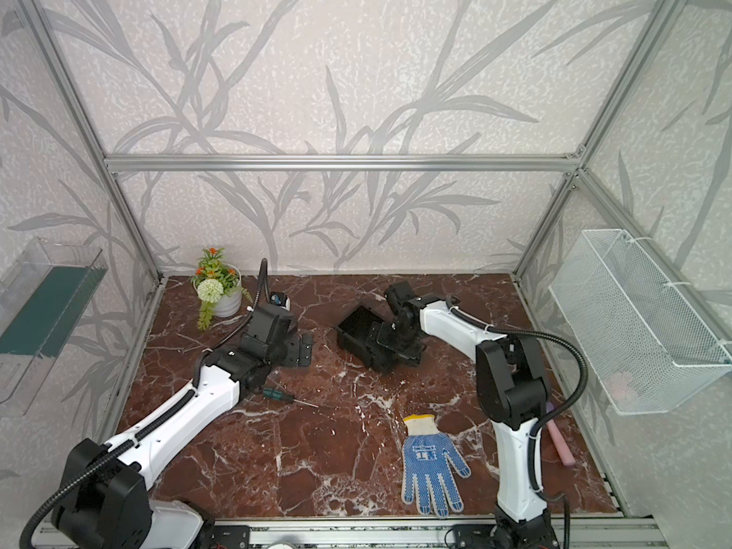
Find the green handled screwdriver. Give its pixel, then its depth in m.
(274, 393), 0.943 m
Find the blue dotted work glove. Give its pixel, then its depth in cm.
(429, 456), 86.3 cm
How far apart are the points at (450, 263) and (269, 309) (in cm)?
82.4
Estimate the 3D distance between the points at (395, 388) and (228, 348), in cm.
52.1
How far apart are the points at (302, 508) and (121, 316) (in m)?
0.724
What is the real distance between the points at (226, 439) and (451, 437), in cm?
52.8
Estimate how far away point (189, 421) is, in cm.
49.3
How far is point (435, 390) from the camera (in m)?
0.976
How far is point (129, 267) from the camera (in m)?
1.131
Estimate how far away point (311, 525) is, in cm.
78.5
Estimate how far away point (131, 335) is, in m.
1.140
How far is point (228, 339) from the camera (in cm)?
64.1
